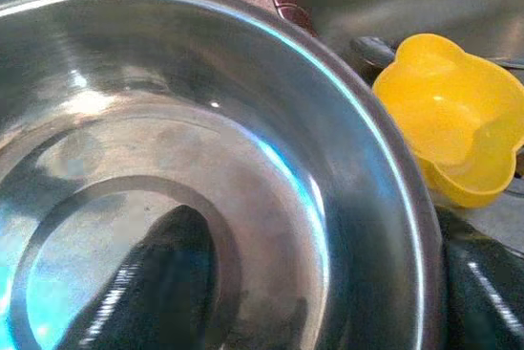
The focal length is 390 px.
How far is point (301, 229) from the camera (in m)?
0.115
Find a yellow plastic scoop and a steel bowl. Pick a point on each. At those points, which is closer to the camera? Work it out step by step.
Yellow plastic scoop: at (463, 112), depth ~ 29.5 cm
Steel bowl: at (136, 99), depth ~ 12.7 cm
Comparison: 12.7 < 29.5
Closer: steel bowl
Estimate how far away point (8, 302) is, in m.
0.109
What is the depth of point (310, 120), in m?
0.106
